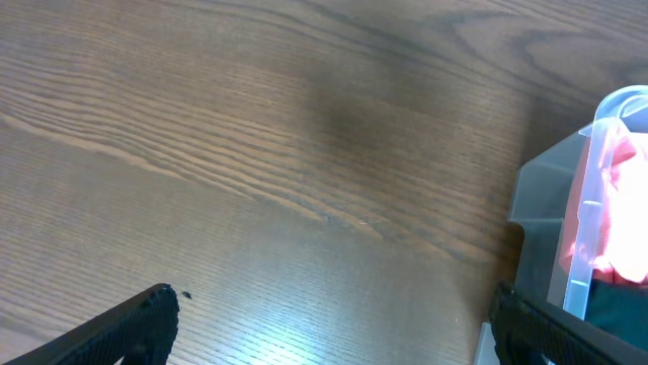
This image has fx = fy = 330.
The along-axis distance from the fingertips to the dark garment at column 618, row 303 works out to 2.8 inches.
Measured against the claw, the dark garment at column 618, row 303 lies right.
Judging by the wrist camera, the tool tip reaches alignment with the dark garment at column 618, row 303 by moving down.
